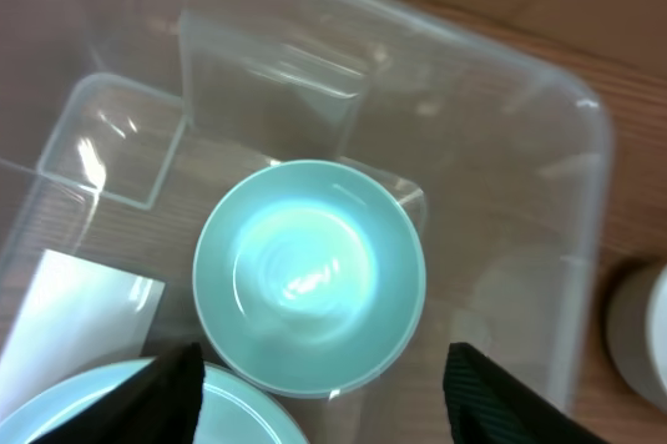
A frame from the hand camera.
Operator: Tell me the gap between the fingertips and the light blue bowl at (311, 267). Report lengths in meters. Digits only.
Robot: 0.151
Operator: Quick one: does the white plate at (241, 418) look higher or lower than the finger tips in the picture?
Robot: lower
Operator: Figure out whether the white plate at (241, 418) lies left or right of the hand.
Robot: left
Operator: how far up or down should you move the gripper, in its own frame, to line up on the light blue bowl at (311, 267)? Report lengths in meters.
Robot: down by 0.058
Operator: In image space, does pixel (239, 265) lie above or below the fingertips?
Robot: above
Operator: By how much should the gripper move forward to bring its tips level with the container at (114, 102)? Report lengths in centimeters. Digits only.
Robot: 19.8
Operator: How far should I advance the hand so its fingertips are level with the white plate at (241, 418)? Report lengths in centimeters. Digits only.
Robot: 8.4
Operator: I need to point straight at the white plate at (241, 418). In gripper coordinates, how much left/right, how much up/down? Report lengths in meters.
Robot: left by 0.042, then down by 0.122
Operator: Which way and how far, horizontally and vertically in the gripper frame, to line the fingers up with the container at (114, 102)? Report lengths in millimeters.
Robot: left by 134, then up by 30
